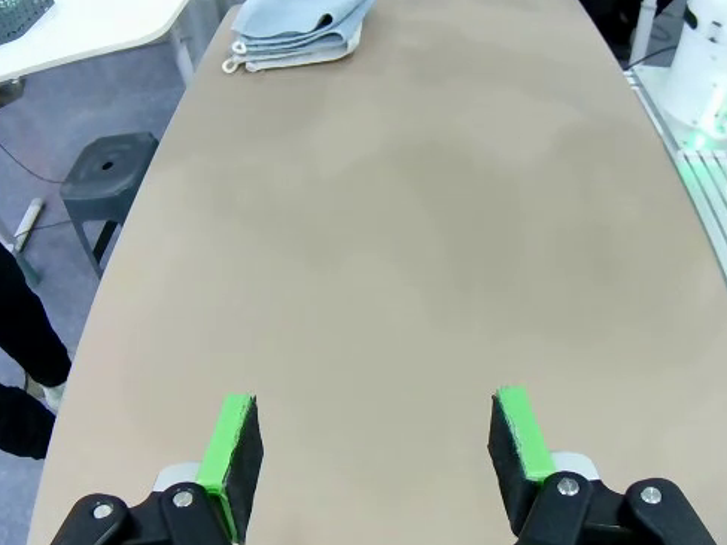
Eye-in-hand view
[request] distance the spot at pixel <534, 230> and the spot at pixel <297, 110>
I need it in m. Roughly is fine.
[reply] 0.32 m
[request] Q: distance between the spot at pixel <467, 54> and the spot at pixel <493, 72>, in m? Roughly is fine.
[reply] 0.06 m
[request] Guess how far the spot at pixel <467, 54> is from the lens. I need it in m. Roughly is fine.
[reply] 0.68 m
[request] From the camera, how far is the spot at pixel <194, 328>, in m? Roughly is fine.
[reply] 0.45 m
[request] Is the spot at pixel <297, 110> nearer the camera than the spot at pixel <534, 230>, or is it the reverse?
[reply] The spot at pixel <534, 230>
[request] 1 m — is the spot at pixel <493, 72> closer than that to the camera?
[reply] Yes
